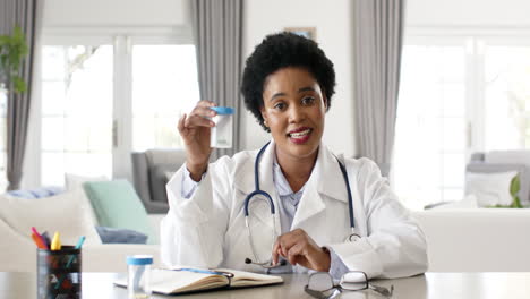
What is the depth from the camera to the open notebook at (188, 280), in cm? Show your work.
Opposite edges: (114, 281), (283, 281)
True size parallel to the image plane: about 36.8 cm
Apparent size = 283 - 114 = 169 px
Focal length: about 780 px
Distance = focal length * true size / apparent size = 780 * 36.8 / 169 = 169.8 cm
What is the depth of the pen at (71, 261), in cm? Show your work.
Opposite edges: (83, 235), (56, 288)
True size parallel to the image plane: about 10.6 cm
Apparent size = sqrt((83 - 56)^2 + (288 - 235)^2) = 59 px
Distance = focal length * true size / apparent size = 780 * 10.6 / 59 = 140.1 cm
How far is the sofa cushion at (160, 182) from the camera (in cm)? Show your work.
Opposite edges: (163, 163), (163, 202)
True size parallel to the image plane: about 37.7 cm
Apparent size = 202 - 163 = 39 px
Distance = focal length * true size / apparent size = 780 * 37.7 / 39 = 754.0 cm
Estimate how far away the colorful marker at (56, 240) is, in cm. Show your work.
Opposite edges: (56, 231), (55, 250)
True size parallel to the image plane: about 3.4 cm
Apparent size = sqrt((56 - 55)^2 + (250 - 231)^2) = 19 px
Distance = focal length * true size / apparent size = 780 * 3.4 / 19 = 139.6 cm
